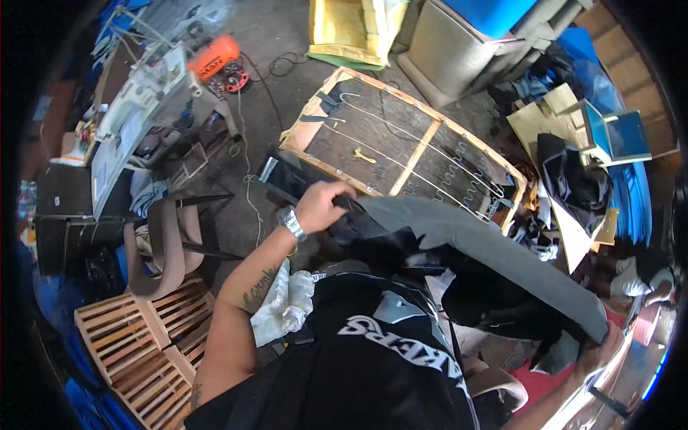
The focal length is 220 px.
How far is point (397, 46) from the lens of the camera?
3.918 ft

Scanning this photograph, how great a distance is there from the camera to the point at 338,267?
77.7 centimetres

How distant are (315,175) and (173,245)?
75.3 centimetres

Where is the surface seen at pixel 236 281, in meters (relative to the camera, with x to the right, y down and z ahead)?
(-0.195, 0.097, 0.322)

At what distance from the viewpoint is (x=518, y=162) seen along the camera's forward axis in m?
1.19

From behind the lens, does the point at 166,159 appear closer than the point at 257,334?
No

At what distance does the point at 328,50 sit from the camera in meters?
1.22

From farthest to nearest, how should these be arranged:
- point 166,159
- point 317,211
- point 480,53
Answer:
point 166,159, point 480,53, point 317,211

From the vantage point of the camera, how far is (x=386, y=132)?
4.308 feet

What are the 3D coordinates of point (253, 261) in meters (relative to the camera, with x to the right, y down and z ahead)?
(-0.170, 0.064, 0.344)

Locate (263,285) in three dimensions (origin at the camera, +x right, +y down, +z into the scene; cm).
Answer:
(-15.3, 10.7, 34.5)

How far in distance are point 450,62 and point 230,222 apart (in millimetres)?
1707

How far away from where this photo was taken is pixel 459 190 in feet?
4.23

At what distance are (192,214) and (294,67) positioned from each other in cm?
130.8

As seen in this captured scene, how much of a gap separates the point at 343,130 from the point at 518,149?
123.2cm

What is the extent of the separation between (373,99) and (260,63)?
40.49 inches

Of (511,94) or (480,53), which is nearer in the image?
(480,53)

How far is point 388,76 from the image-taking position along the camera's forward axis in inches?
53.83

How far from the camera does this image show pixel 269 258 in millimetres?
353

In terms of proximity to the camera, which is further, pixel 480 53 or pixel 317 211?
pixel 480 53

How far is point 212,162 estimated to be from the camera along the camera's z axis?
4.474 ft

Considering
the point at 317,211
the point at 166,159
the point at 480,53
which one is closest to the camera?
the point at 317,211

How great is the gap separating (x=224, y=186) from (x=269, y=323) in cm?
98.2
